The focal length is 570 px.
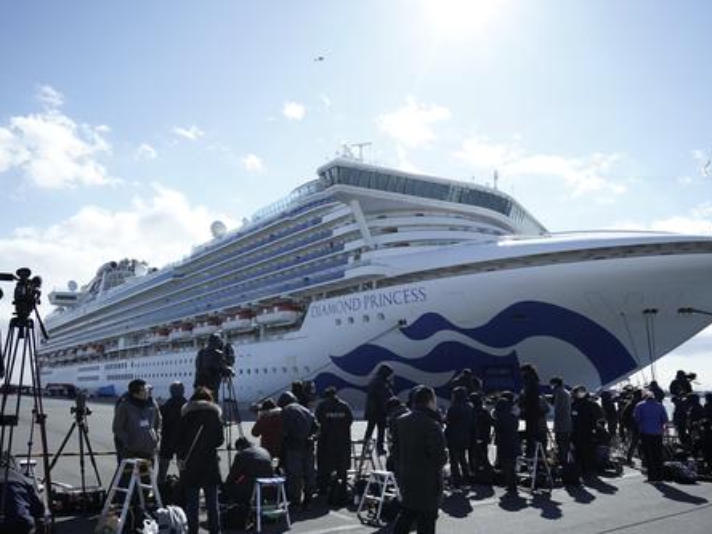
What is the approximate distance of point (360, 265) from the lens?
23418 mm

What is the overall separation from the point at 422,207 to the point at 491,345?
8.78m

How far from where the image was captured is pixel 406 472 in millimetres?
4675

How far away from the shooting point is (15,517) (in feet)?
14.2

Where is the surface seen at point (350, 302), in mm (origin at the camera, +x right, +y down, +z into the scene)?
(-237, 1425, 23180)

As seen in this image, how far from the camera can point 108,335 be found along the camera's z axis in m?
48.8

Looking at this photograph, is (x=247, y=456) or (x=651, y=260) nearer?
(x=247, y=456)

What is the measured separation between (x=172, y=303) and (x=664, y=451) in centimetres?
3366

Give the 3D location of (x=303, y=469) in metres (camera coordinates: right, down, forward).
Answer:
(-0.70, 2.69, 7.63)

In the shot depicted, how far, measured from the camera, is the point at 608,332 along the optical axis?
61.5ft

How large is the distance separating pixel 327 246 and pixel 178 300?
52.6 ft

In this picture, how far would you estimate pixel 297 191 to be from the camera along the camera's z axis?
29915 millimetres

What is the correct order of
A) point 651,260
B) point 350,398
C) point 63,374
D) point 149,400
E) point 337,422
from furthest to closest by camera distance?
point 63,374, point 350,398, point 651,260, point 337,422, point 149,400

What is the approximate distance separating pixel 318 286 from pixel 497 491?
17.2 metres

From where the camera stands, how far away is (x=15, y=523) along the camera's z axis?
4299mm

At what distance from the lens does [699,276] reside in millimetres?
17490

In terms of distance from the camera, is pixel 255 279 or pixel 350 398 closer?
pixel 350 398

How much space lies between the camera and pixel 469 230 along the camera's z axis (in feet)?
86.1

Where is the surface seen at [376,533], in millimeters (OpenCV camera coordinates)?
(207, 2784, 6015)

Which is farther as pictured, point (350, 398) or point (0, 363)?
point (350, 398)

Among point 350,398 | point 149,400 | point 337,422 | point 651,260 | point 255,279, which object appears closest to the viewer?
point 149,400

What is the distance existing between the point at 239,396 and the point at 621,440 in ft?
67.6

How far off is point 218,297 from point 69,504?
27.7m
